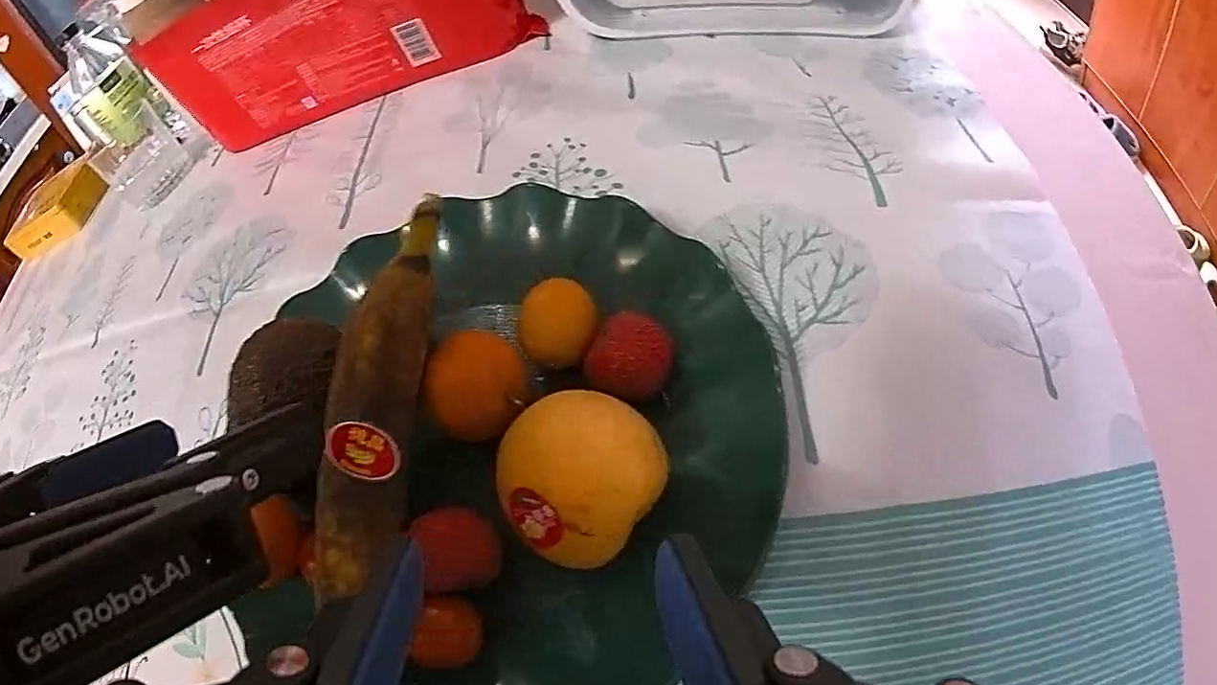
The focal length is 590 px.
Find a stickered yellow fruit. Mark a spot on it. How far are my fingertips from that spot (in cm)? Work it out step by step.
Where the fingertips would meet: at (543, 556), depth ≈ 12.9 cm
Stickered yellow fruit: at (581, 468), depth ≈ 16.5 cm
Ahead = object depth − fingertip depth = 16.5 − 12.9 = 3.6 cm
Right of the fingertips ≈ 1.1 cm
Down from the fingertips ≈ -1.5 cm
Straight-line distance = √(ahead² + right² + down²) = √(3.6² + 1.1² + (-1.5)²) = 4.1 cm
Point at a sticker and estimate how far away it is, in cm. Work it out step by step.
Position in the image: (533, 515)
Opposite edges: (510, 492), (557, 543)
Size in pixels = √((557 − 510)² + (543 − 492)²) = 69 px
Real size ≈ 2.0 cm
Depth = focal length × real size / size in pixels = 590 × 2.0 / 69 = 17.1 cm
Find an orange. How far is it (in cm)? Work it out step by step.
Position in the image: (475, 373)
Opposite edges: (439, 426), (508, 342)
Size in pixels = √((508 − 439)² + (426 − 342)²) = 109 px
Real size ≈ 3.9 cm
Depth = focal length × real size / size in pixels = 590 × 3.9 / 109 = 21.1 cm
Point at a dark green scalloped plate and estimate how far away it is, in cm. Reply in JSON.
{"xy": [575, 654], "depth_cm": 17.4}
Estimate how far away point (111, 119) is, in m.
0.471
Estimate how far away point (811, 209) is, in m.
0.247
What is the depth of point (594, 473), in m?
0.164
